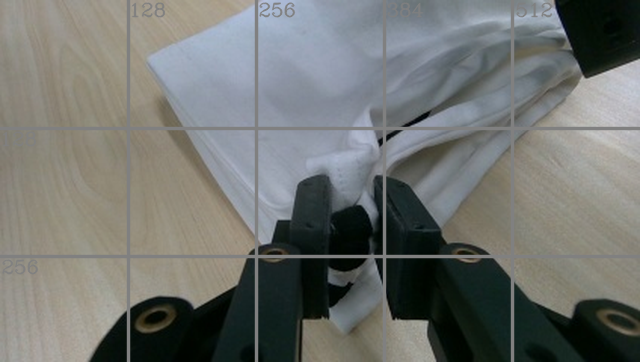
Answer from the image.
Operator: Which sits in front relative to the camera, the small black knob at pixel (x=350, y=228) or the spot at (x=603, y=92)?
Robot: the small black knob at pixel (x=350, y=228)
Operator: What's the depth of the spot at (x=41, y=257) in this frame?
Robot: around 5.9in
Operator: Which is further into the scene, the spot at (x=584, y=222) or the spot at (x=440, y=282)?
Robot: the spot at (x=584, y=222)
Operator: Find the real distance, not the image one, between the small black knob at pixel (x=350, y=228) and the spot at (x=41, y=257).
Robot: around 5.9in
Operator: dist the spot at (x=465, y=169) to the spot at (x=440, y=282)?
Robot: around 3.5in
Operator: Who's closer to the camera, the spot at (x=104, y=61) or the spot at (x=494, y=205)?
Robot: the spot at (x=494, y=205)
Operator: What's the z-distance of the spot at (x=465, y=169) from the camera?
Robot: around 5.6in
